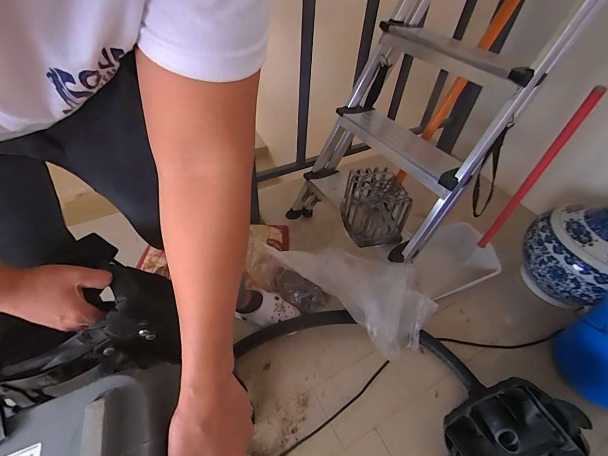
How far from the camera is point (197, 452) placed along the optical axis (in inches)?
9.91

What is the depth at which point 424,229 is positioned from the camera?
767 mm

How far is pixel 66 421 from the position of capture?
0.277m

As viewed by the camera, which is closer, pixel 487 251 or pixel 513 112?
pixel 513 112

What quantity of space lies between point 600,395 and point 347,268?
0.679 metres

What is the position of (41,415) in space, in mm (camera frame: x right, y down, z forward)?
(-252, 181, 284)

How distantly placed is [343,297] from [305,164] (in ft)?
1.707

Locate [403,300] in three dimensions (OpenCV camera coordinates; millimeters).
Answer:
(233, 168, 683)

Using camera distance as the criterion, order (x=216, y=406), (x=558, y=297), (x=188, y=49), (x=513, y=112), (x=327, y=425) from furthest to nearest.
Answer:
(x=558, y=297) → (x=327, y=425) → (x=513, y=112) → (x=216, y=406) → (x=188, y=49)

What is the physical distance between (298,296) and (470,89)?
1084 mm

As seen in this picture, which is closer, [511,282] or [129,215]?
[129,215]

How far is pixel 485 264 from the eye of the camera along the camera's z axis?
3.090ft

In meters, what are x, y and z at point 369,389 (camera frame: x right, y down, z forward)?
(0.172, 0.424, 0.773)

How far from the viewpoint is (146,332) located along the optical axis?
0.355 m

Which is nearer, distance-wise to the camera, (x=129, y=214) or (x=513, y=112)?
(x=129, y=214)

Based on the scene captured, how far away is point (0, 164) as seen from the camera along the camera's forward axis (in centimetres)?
35.3

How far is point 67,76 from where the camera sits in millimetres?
172

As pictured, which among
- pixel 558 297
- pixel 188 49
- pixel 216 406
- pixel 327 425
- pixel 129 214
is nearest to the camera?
pixel 188 49

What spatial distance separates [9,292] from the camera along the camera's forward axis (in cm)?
30.1

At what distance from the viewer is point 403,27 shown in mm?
801

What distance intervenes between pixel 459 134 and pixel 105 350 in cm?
153.1

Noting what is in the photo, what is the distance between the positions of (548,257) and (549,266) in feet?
0.083

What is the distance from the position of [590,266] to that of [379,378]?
615mm
